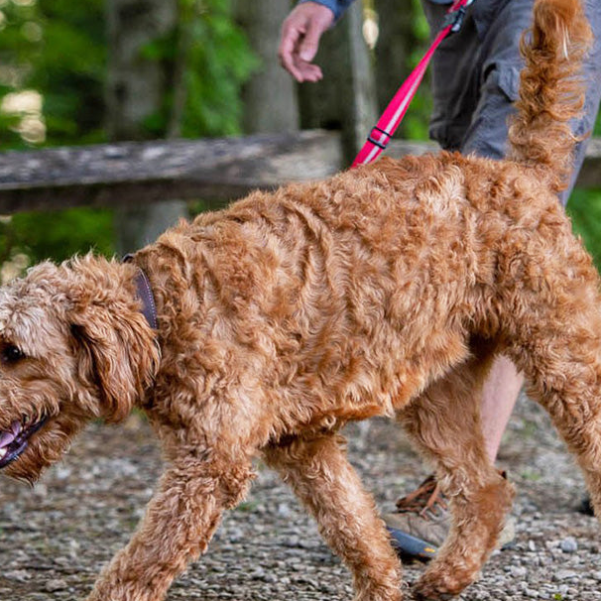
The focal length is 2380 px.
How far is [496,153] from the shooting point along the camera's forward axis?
7.46 m

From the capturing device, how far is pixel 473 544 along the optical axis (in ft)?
22.9

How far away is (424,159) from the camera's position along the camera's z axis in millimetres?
6688

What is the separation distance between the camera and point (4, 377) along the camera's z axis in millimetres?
5881

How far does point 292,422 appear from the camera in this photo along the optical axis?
6270 mm

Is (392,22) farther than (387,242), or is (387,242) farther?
(392,22)

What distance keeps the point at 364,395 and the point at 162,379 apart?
0.65 metres

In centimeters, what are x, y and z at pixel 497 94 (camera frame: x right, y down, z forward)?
(62, -65, 749)

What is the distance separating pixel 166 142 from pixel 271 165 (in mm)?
486

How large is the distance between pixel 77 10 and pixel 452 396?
42.3ft

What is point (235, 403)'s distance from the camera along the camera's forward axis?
594 cm

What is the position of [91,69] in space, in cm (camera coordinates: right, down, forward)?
(-173, -191, 1970)

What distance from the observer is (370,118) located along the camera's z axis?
11.2 m

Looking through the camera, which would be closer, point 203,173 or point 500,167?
point 500,167

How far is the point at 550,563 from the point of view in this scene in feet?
25.5

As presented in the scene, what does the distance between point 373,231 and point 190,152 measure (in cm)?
424

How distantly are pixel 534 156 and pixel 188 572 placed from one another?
6.38ft

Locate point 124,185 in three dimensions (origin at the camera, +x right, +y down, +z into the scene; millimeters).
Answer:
(-771, -502, 10433)

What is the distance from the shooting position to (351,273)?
20.8ft

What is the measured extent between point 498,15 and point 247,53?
25.5ft

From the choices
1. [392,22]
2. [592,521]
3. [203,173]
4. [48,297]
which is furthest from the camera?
[392,22]

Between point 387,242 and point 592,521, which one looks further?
point 592,521

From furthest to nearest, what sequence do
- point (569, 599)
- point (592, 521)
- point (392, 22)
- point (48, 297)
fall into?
point (392, 22)
point (592, 521)
point (569, 599)
point (48, 297)
